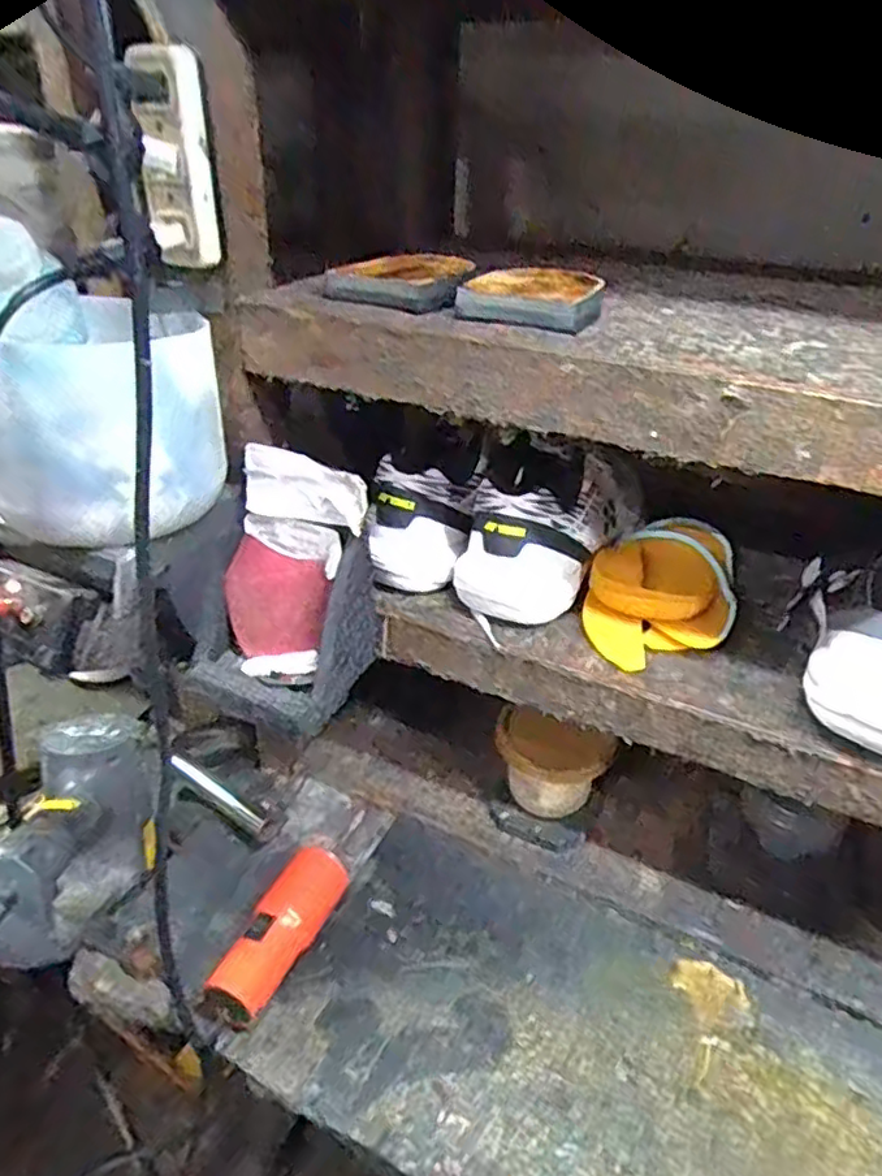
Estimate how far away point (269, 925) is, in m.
0.520
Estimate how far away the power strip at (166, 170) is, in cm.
41.8
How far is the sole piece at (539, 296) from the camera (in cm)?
45.8
